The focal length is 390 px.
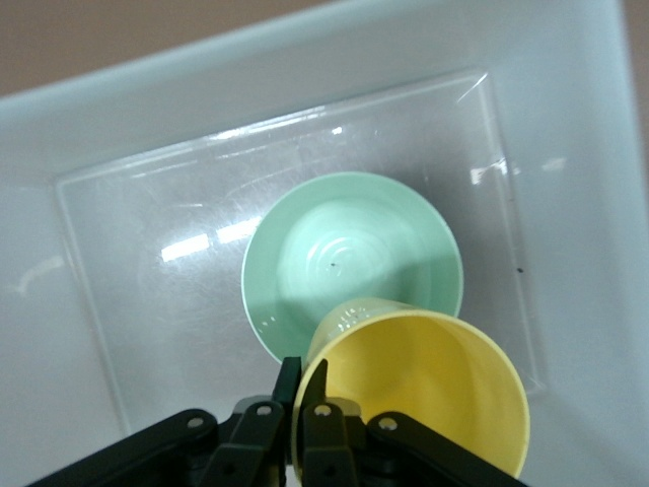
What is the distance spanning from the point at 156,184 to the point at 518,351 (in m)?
0.262

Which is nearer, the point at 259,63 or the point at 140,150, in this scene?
the point at 259,63

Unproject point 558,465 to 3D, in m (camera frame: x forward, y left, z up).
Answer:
(0.261, -0.155, -0.146)

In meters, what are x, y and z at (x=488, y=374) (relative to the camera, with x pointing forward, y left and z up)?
(0.156, -0.064, -0.051)

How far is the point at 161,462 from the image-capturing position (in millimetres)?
98

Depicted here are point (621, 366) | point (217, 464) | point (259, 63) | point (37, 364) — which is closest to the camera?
point (217, 464)

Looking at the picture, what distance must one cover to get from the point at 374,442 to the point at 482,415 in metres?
0.076

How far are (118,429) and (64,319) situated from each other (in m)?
0.087

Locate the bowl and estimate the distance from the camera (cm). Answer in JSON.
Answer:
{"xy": [345, 254], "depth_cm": 25.4}

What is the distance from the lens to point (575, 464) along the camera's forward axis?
0.855 ft

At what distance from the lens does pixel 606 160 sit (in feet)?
0.536

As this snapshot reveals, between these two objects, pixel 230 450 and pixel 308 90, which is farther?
pixel 308 90

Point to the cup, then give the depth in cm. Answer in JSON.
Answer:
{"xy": [426, 396], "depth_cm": 19.3}

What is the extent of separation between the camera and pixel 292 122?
0.817ft

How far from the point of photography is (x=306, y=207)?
249 millimetres

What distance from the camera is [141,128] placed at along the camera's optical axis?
8.59 inches

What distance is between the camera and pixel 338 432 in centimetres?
10.6

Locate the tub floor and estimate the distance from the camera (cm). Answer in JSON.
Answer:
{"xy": [152, 284], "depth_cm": 26.7}

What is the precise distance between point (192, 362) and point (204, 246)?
0.082 m

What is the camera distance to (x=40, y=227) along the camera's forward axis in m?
0.261
